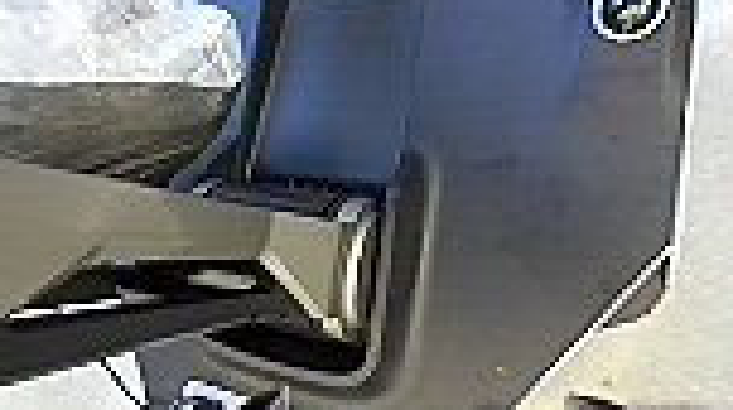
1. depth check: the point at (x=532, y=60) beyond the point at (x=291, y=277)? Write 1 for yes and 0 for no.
1
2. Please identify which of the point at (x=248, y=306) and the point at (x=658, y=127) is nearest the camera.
the point at (x=248, y=306)
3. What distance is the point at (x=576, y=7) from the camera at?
380 mm
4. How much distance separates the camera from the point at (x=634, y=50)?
364 mm
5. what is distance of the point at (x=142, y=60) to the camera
287 mm
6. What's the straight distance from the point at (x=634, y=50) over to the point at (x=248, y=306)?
366 mm
